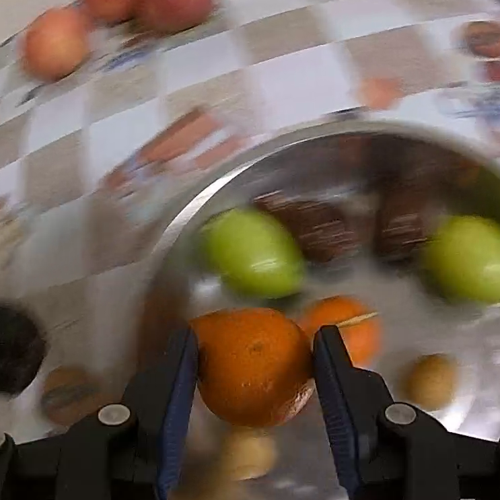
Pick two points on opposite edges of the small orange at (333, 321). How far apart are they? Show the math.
Real span ≈ 3.6 cm
Edges: (307, 309), (381, 343)
Span in pixels = √((381 − 307)² + (343 − 309)²) = 81 px
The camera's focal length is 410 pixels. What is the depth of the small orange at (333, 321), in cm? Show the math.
Distance from the camera = focal length × real span / span in pixels = 410 × 3.6 / 81 = 18.2 cm
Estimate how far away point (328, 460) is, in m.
0.172
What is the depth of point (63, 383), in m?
0.219
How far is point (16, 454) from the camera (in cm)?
6.5
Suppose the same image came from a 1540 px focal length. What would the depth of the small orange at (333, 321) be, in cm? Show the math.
Distance from the camera = focal length × real span / span in pixels = 1540 × 3.6 / 81 = 68.4 cm
